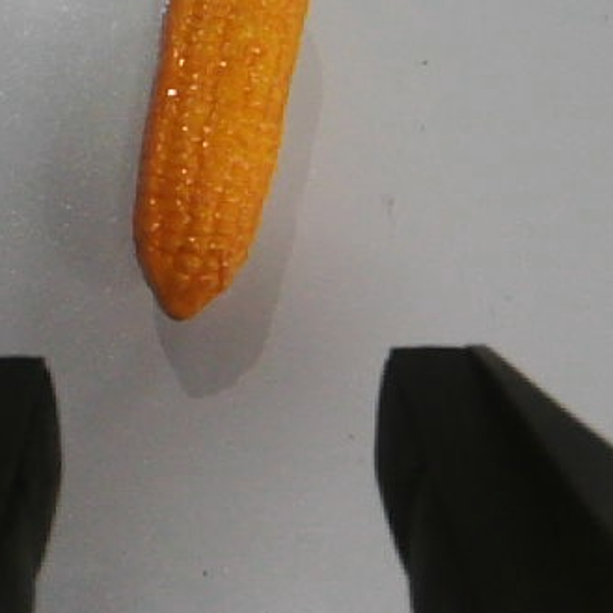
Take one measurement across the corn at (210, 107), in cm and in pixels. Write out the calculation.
Actual size ≈ 4.0 cm
Edges: (152, 98), (282, 119)
Apparent size = √((282 - 152)² + (119 - 98)²) = 132 px
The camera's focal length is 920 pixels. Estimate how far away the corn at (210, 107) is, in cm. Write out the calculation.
Depth = focal length × actual size / apparent size = 920 × 4.0 / 132 = 27.9 cm
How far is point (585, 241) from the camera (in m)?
0.30
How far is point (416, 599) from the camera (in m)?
0.10
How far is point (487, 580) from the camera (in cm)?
7.9
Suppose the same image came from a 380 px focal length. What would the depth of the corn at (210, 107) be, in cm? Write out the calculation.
Depth = focal length × actual size / apparent size = 380 × 4.0 / 132 = 11.5 cm
